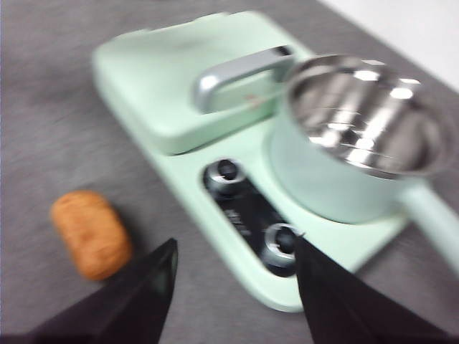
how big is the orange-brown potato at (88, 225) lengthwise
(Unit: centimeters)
8.8 centimeters.
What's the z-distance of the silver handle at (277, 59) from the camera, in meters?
0.345 meters.
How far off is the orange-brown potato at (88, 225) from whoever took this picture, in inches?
11.4 inches.
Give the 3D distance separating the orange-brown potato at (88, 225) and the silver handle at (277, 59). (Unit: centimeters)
24.9 centimeters.
